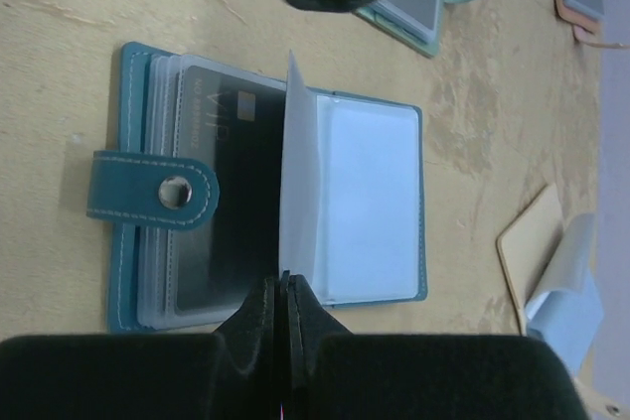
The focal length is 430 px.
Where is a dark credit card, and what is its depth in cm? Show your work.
Location: (232, 107)
Endpoints: (223, 306), (233, 76)
Size in pixels = √((233 - 223)² + (306 - 76)²) = 230 px
Actual size ≈ 8.6 cm
Depth = focal length · actual size / size in pixels = 430 · 8.6 / 230 = 16.1 cm
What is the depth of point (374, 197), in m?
0.207
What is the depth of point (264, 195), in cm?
17.1
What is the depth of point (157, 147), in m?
0.150
